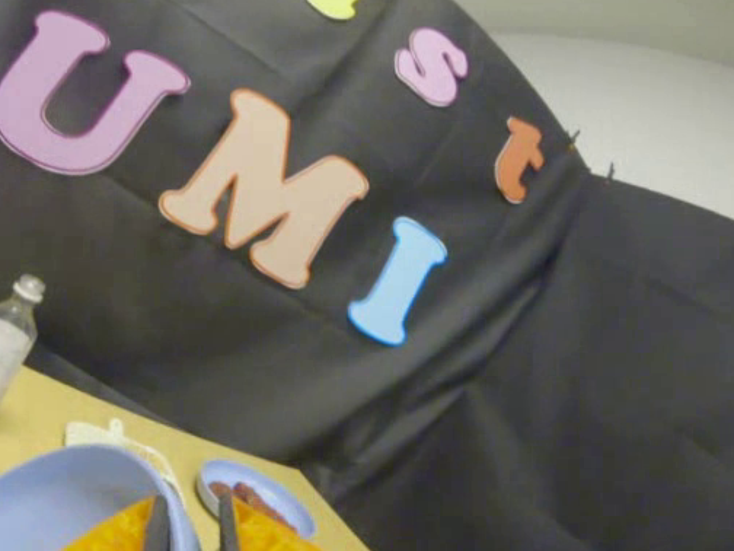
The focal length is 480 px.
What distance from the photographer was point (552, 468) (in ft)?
3.36

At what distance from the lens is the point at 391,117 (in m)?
1.04

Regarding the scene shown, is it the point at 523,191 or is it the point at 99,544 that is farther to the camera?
the point at 523,191

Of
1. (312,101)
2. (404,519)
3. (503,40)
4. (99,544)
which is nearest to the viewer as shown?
(99,544)

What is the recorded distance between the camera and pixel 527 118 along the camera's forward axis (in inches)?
53.29

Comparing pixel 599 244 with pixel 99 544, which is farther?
pixel 599 244

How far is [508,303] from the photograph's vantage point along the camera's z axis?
1.32 metres

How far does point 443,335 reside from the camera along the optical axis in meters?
1.13

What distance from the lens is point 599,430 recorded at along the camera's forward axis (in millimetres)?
1034

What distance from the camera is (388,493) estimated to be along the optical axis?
3.695 ft

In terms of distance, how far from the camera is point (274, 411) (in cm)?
91.0

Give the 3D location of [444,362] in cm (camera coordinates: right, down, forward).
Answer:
(20.7, 24.3, 119.1)

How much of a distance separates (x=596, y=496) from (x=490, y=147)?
40.72 inches

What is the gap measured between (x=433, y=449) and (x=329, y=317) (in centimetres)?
52.2

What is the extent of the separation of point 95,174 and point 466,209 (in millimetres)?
875

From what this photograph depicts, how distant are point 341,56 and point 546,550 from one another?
4.397 ft

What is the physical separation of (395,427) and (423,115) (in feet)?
2.81

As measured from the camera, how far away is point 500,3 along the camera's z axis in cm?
238.9

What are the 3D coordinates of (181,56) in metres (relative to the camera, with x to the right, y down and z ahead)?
(-0.307, -0.482, 0.756)

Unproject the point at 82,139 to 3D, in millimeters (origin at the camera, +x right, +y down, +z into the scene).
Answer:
(-459, -281, 672)

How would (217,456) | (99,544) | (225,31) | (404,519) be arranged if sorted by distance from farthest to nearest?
(404,519)
(225,31)
(217,456)
(99,544)

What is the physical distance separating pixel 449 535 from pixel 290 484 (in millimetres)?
515
